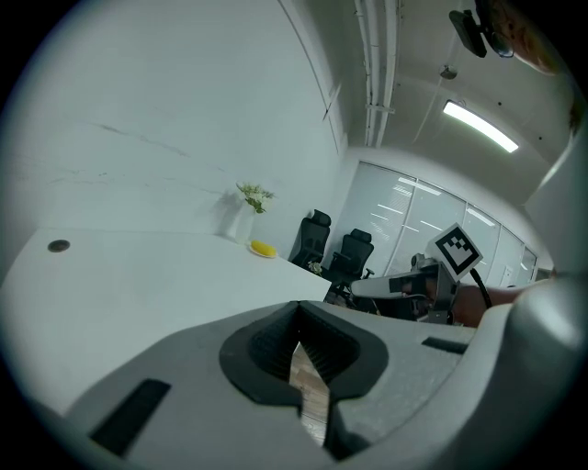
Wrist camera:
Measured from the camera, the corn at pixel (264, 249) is 0.65 m away.
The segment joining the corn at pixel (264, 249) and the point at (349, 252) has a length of 1.88 m.
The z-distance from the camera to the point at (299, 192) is 1.34 m.
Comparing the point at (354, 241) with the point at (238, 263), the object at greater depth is the point at (354, 241).
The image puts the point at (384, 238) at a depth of 2.15 m.
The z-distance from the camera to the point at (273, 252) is 0.64 m.
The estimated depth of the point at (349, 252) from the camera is 2.20 m.
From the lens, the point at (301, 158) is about 1.12 m away.
